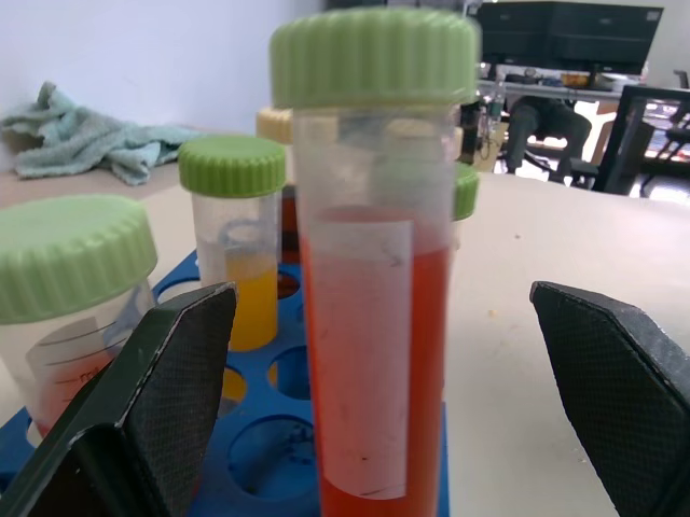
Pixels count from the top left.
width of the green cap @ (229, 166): 0.04 m.
